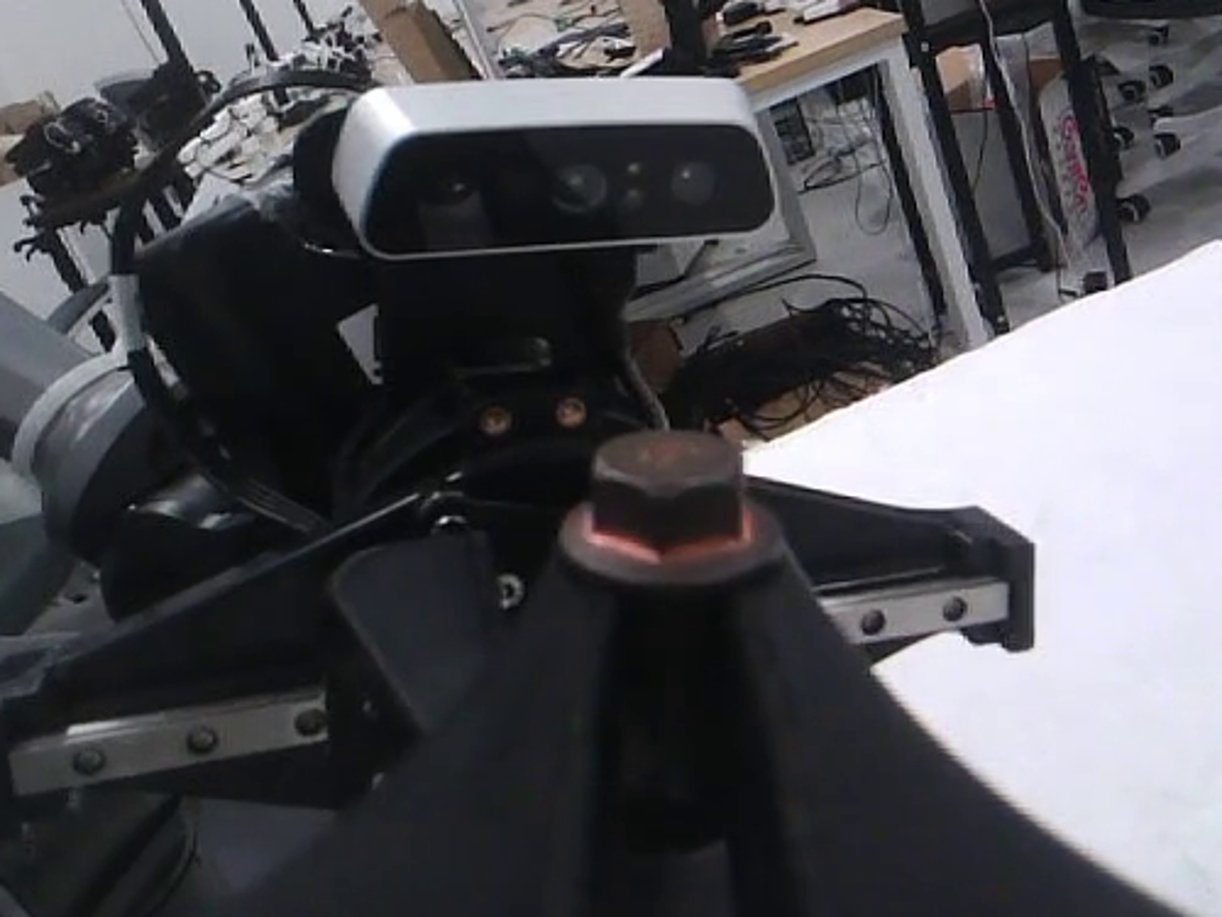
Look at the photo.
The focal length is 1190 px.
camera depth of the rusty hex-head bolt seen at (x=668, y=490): 10 centimeters.
